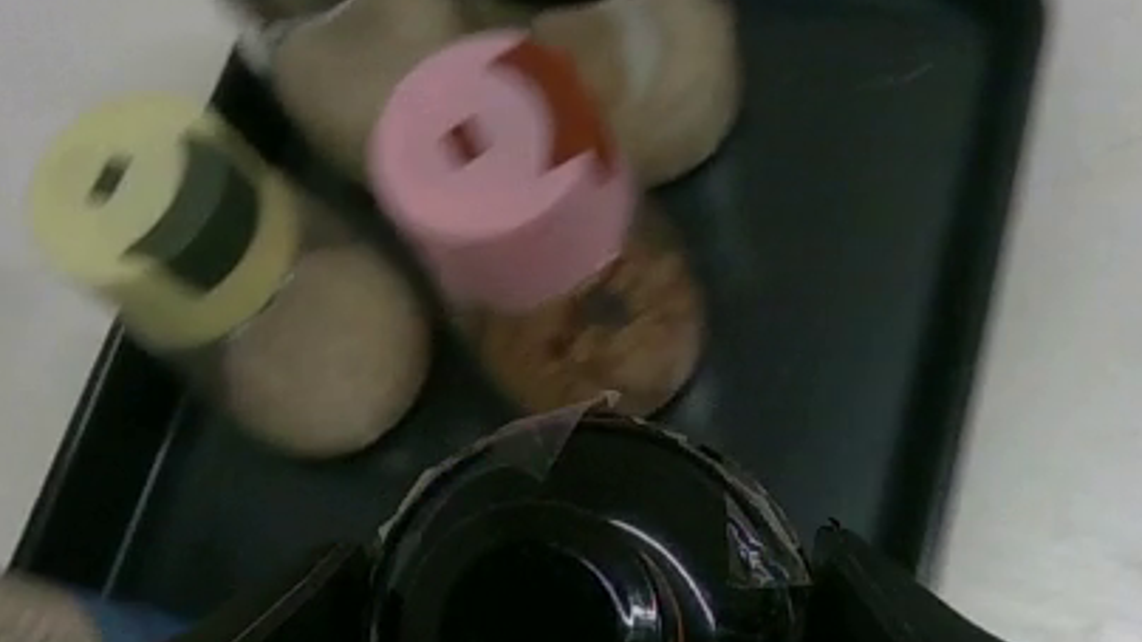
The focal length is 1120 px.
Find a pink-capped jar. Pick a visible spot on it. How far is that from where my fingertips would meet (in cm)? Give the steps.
Where the fingertips would meet: pixel (589, 562), depth ≈ 14.9 cm
Pink-capped jar: pixel (496, 159), depth ≈ 21.7 cm
Forward = object depth − fingertip depth = 21.7 − 14.9 = 6.8 cm
Right of the fingertips ≈ -2.0 cm
Down from the fingertips ≈ -6.9 cm
Straight-line distance = √(forward² + right² + down²) = √(6.8² + (-2.0)² + (-6.9)²) = 9.9 cm
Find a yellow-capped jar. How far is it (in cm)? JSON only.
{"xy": [165, 210], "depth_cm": 23.0}
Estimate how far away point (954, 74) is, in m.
0.326
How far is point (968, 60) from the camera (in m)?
0.326
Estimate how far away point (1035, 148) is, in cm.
31.4
